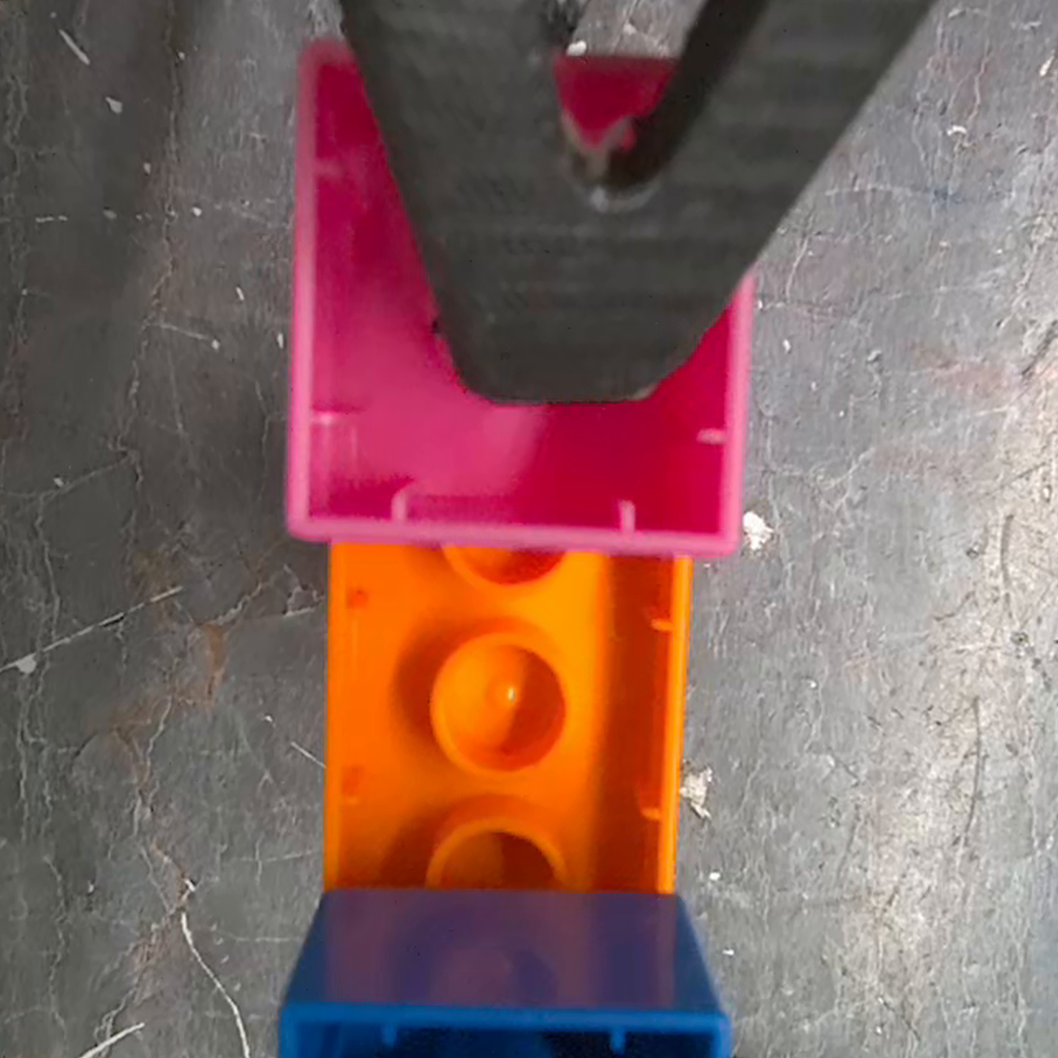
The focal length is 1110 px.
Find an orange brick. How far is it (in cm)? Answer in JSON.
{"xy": [499, 657], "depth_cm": 10.0}
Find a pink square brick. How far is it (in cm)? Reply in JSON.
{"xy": [412, 464], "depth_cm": 8.7}
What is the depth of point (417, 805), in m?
0.102
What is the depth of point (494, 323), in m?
0.071
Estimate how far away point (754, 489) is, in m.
0.226
